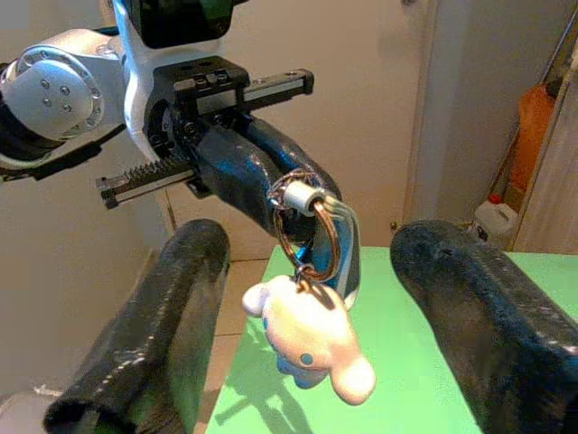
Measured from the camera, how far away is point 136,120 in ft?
0.576

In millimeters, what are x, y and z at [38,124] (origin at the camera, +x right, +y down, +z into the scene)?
(-164, -55, 235)

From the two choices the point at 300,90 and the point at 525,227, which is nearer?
the point at 300,90

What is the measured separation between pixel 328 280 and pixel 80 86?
0.191 metres

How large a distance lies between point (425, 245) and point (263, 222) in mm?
55

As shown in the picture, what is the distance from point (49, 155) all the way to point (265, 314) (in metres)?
0.262

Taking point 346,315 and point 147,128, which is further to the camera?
point 147,128

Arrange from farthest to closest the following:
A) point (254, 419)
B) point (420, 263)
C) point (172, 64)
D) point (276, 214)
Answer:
point (254, 419) > point (172, 64) > point (276, 214) > point (420, 263)

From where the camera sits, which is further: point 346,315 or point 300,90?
point 300,90

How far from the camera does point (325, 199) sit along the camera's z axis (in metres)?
0.104

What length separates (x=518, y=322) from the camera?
6.1cm

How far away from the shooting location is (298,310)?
0.111 meters

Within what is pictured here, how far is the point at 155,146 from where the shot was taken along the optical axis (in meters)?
0.180

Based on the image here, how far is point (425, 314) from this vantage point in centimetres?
8.6

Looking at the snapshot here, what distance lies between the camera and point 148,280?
71mm

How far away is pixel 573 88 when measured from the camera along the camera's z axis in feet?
2.811

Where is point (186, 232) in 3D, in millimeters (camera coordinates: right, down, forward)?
(-25, 6, 90)

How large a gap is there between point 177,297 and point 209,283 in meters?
0.015

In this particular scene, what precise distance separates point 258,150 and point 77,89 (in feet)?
0.493

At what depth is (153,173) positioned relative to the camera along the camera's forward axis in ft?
0.551

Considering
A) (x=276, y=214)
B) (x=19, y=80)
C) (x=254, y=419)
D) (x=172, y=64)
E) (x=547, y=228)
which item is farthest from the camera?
(x=547, y=228)

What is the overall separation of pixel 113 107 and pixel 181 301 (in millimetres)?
203

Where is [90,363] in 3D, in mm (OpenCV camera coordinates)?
(-32, 25, 57)
